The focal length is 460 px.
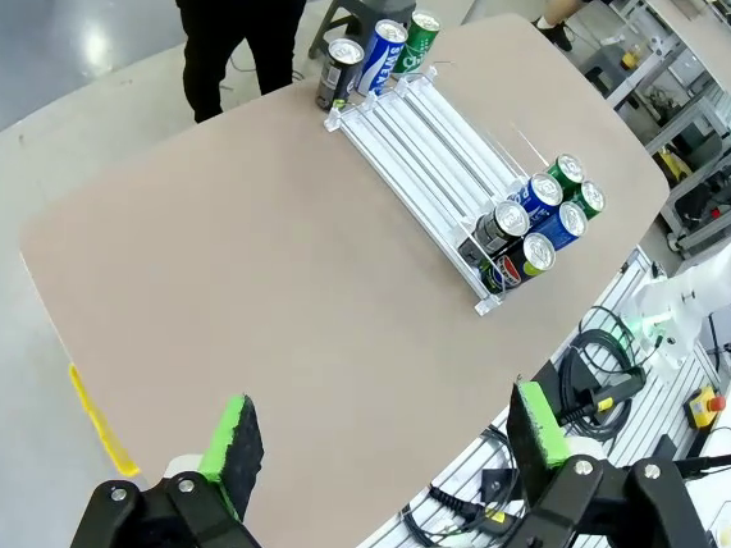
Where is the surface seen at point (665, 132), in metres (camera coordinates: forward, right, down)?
(1.909, 1.500, -0.698)

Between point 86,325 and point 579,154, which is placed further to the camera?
point 579,154

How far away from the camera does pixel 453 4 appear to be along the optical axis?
2.44 meters

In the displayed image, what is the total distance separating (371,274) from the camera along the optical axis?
0.63 meters

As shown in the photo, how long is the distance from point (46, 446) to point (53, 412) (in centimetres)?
10.9

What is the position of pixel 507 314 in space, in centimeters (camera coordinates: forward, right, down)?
(67.7, 21.4, 6.1)

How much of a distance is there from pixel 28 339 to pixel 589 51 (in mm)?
3464

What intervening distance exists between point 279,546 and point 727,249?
37.90 inches

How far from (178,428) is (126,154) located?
1365 mm

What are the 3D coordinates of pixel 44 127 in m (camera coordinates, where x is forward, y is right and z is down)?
(1.445, -1.252, -0.571)

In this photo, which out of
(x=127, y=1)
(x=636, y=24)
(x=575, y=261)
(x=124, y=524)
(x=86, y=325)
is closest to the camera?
(x=124, y=524)

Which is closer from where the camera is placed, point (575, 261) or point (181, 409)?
point (181, 409)

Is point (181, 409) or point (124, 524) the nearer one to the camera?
point (124, 524)

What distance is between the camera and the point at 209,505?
0.295 ft

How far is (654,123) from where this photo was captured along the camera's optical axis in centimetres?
264.7

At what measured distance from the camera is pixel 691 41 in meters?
1.53

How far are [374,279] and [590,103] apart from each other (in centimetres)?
73.6

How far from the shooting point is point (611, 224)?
2.700 ft

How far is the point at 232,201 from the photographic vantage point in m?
0.61

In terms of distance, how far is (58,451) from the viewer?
3.673 ft

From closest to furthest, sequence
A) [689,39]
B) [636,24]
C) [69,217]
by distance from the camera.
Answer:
[69,217]
[689,39]
[636,24]

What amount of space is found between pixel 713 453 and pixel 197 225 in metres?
1.17

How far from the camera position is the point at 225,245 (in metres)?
0.59
